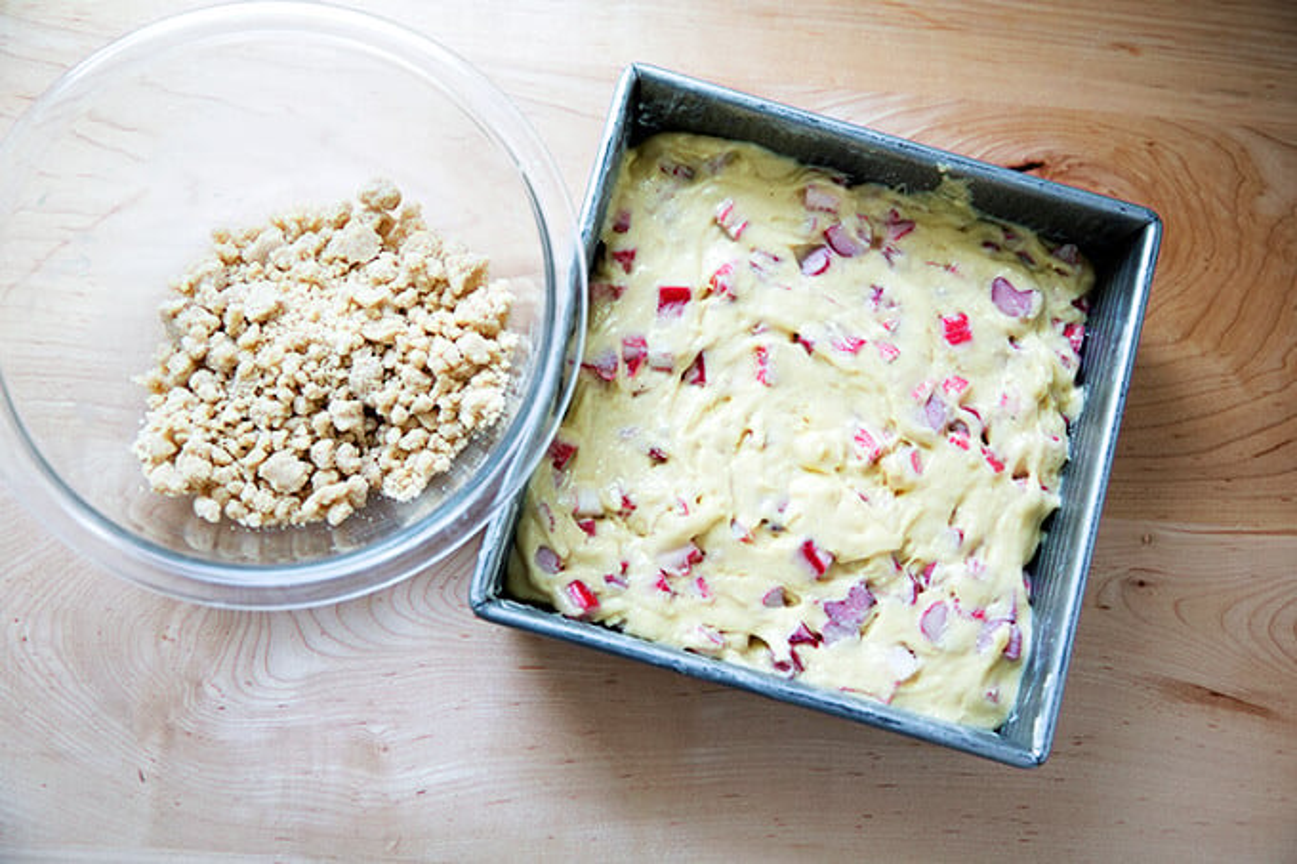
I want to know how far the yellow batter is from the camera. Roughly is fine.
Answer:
Approx. 709 mm
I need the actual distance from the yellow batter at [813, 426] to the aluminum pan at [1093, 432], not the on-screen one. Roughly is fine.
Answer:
Approx. 113 mm
